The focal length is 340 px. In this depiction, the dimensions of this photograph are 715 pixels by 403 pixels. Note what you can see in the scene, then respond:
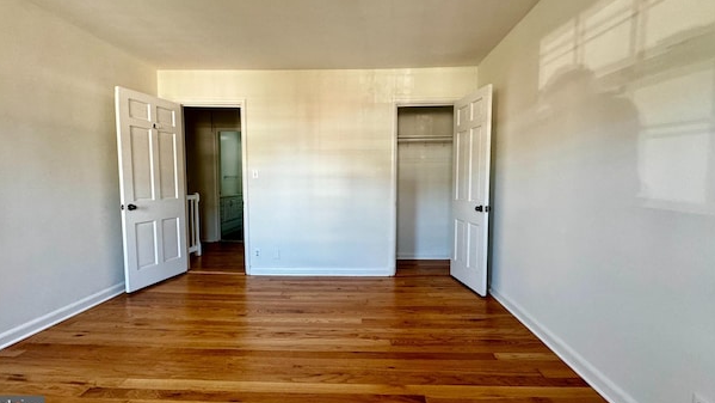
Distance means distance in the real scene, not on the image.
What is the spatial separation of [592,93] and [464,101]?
177 centimetres

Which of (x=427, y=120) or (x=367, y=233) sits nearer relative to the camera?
(x=367, y=233)

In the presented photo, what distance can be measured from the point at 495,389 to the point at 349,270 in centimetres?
245

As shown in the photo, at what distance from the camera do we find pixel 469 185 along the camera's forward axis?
3.58 metres

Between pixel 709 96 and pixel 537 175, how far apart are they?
1.30 m

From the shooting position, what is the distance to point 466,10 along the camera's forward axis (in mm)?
2598

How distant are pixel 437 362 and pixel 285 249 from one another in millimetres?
2480

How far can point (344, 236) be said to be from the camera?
415 centimetres

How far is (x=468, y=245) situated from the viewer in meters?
3.62

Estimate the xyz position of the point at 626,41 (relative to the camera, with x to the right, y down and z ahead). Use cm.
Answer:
(133, -79, 168)

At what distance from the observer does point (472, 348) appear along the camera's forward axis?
2353 mm

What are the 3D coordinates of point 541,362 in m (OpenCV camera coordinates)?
(1.18, 1.03, 2.16)

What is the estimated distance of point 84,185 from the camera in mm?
3018

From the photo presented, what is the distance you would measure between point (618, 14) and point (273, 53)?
2.85 m

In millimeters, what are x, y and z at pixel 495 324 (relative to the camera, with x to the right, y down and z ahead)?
(1123, 999, 2744)

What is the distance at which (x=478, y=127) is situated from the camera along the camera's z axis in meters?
3.38

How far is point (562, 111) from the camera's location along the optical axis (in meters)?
2.23

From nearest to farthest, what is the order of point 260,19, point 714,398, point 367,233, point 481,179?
point 714,398 < point 260,19 < point 481,179 < point 367,233

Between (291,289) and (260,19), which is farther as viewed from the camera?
(291,289)

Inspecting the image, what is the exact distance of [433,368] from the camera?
2.10 m

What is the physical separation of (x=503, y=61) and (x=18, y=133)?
397 centimetres

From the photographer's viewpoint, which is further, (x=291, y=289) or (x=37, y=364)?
(x=291, y=289)

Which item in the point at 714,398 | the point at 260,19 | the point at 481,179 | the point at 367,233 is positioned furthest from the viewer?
the point at 367,233
